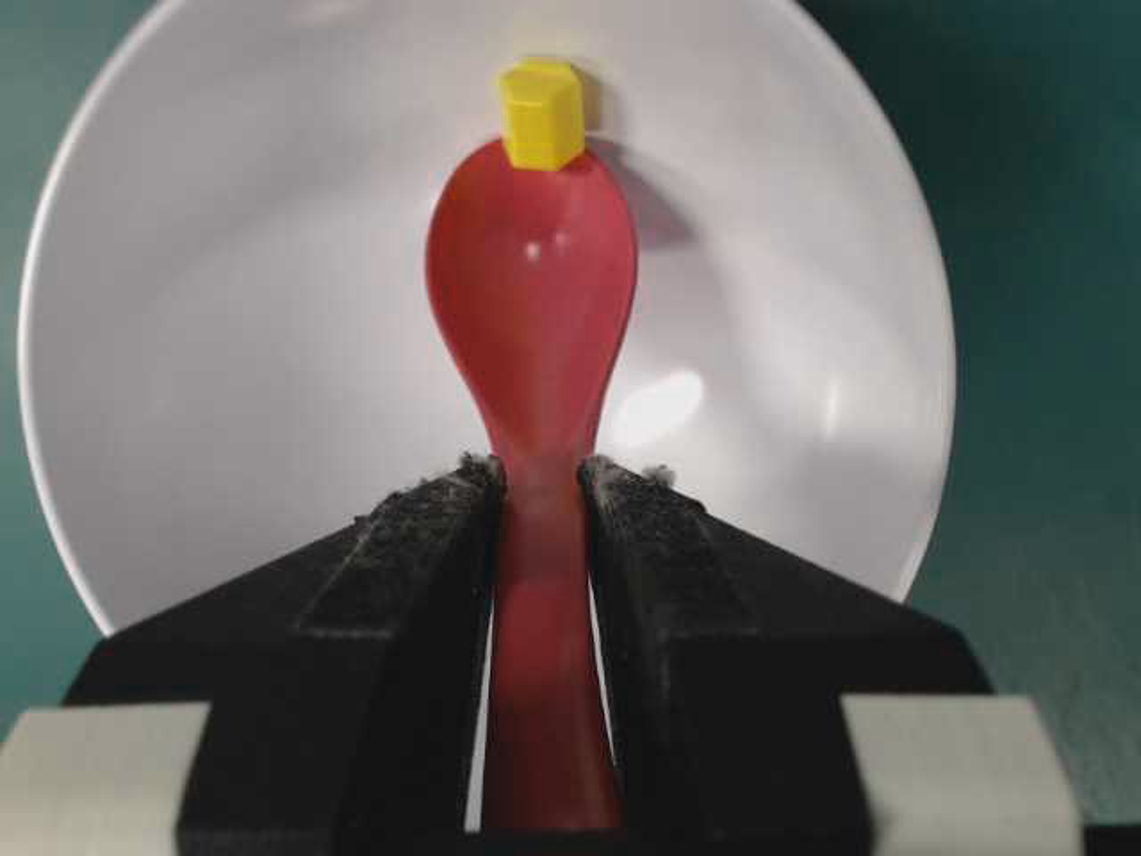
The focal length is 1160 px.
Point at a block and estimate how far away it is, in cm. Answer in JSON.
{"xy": [539, 111], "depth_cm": 18.7}
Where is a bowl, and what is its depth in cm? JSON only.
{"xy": [214, 321], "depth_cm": 22.3}
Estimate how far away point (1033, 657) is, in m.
0.236
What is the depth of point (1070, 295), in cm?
22.7
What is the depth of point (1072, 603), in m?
0.235
